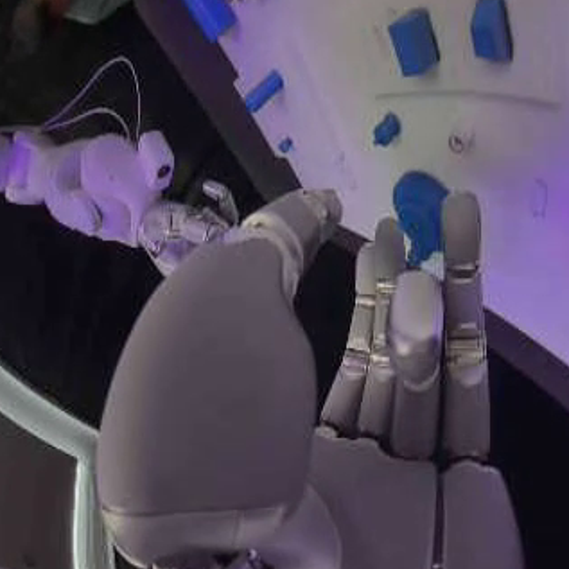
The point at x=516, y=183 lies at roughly 89 mm from the camera.
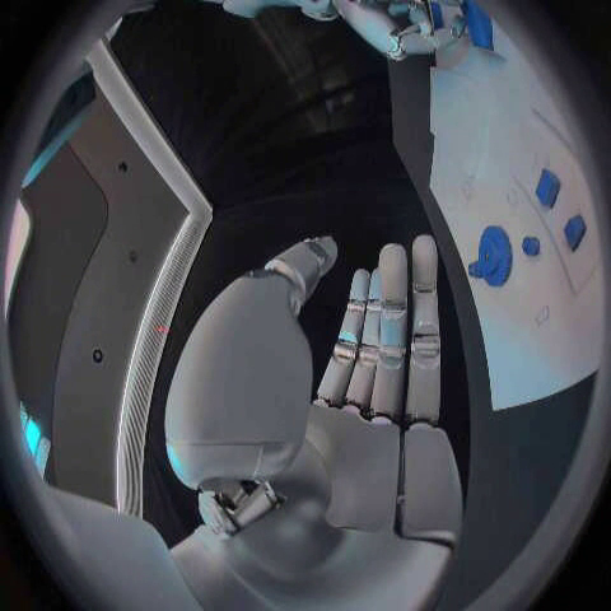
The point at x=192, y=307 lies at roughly 1115 mm from the camera.
